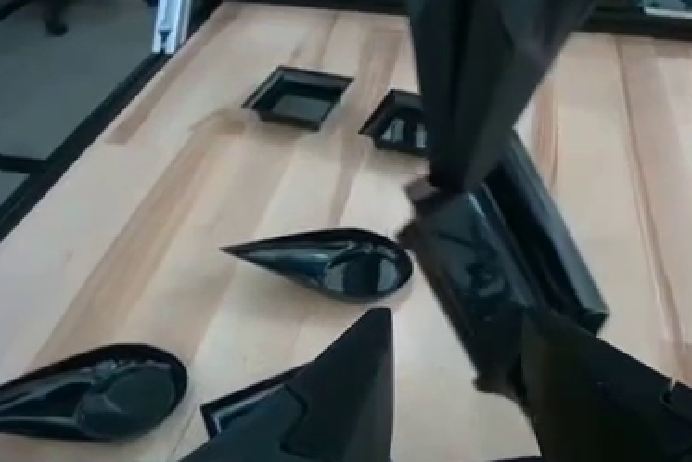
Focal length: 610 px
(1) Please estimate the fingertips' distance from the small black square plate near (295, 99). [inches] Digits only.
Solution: 14.7
